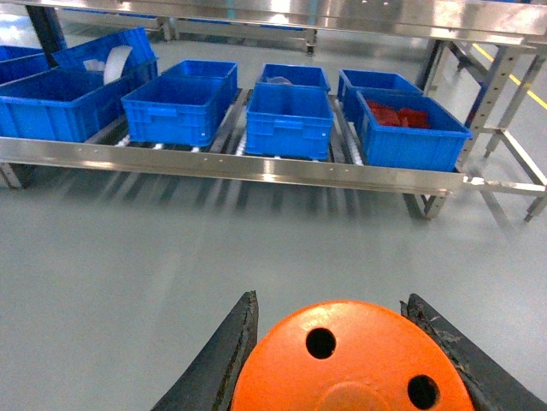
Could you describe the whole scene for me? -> A low metal rack holds a row of blue plastic bins, one of them with something red inside and another with a white roll-like item. A smooth grey floor stretches out in front of it. At the bottom edge, close to the camera, is a rounded orange part with dark holes, flanked by black ridged pieces.
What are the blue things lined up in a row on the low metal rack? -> Plastic bins
From this vantage point, how far off is the surface at [249, 151]? -> About 1.35m from the camera.
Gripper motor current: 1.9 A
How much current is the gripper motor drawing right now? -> 1.9 A
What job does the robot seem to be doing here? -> Possibly picking items from storage bins
